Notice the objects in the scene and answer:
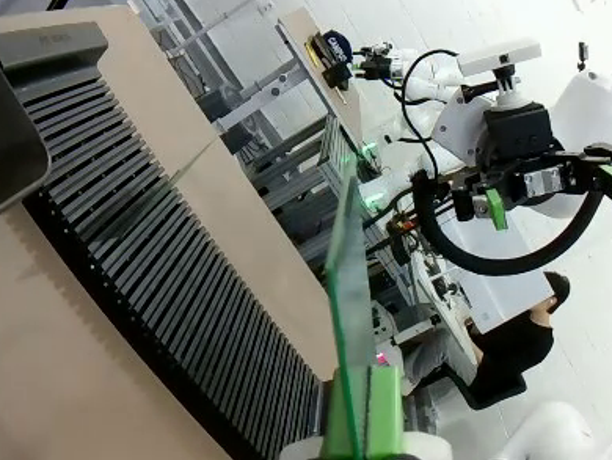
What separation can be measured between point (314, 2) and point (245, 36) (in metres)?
0.591

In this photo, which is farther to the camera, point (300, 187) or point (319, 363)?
point (300, 187)

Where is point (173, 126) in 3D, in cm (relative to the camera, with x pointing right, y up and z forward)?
(-15.7, 12.2, 65.5)

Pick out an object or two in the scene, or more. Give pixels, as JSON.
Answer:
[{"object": "PCB", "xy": [350, 300]}]

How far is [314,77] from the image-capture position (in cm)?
209.0

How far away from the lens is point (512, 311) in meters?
2.507

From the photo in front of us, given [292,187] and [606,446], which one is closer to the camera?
[606,446]

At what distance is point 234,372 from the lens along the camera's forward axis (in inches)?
18.51

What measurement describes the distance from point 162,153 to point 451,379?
2.938 metres

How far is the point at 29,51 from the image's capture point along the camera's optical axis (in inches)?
14.87

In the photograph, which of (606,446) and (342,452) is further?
(606,446)

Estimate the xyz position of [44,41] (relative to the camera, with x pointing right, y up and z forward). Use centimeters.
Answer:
(-21.0, 14.9, 40.5)

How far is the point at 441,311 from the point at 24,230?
7.516ft

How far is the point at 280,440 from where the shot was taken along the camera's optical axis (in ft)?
1.557

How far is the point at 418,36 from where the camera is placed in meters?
3.762

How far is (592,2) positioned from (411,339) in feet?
9.023

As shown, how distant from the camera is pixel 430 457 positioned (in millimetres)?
117

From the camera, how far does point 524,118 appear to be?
1.553ft
